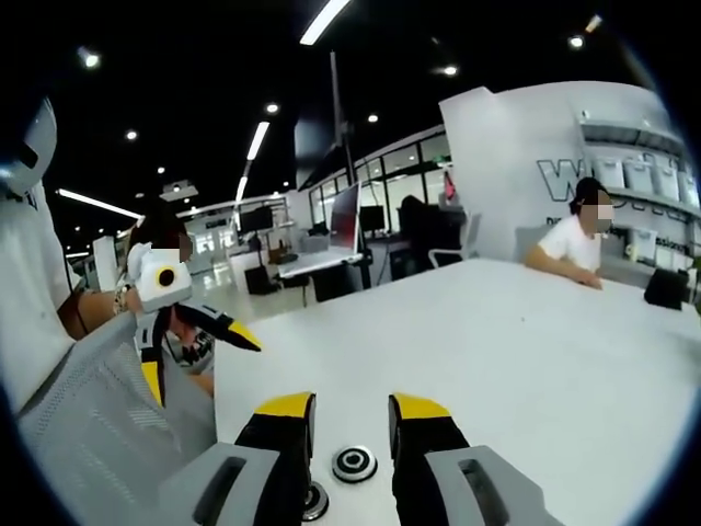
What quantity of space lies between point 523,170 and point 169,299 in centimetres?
251.7

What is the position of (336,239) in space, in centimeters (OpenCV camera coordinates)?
(-6.5, -15.5, 89.0)

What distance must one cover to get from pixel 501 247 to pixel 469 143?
1.19 metres

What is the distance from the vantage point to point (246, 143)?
2894 mm

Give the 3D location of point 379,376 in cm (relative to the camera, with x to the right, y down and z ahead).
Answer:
(3.9, 14.5, 32.6)

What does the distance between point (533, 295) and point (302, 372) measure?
63.5 cm

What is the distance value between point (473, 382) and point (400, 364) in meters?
0.12

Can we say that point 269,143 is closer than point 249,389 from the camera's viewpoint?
No

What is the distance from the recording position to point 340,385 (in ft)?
1.03

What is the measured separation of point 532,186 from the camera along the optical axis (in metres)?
1.55

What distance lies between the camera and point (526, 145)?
4.843 feet

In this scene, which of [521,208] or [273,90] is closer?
[521,208]

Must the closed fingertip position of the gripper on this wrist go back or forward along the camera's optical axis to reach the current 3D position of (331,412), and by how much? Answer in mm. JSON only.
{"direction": "forward", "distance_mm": 135}

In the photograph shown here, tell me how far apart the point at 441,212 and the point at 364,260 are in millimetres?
1763

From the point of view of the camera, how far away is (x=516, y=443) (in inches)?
6.13

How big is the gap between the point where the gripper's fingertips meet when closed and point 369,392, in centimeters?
19.2

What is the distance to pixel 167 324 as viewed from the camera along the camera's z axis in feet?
0.76

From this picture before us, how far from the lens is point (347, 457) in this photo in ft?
0.57

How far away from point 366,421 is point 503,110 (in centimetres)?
273.8

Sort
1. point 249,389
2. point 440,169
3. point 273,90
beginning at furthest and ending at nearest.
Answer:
point 440,169, point 273,90, point 249,389

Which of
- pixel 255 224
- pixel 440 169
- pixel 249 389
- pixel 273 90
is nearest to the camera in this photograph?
pixel 249 389

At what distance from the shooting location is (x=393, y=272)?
2.16 meters

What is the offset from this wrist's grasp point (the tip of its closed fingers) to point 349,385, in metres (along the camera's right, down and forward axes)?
(-0.009, 0.092, 0.189)

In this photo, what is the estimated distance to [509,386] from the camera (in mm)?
245

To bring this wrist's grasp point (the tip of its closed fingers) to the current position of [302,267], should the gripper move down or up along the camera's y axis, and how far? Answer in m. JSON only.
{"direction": "up", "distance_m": 0.097}

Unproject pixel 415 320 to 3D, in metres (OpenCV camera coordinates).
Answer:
(0.138, 0.091, 0.500)

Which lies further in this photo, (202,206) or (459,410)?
(202,206)
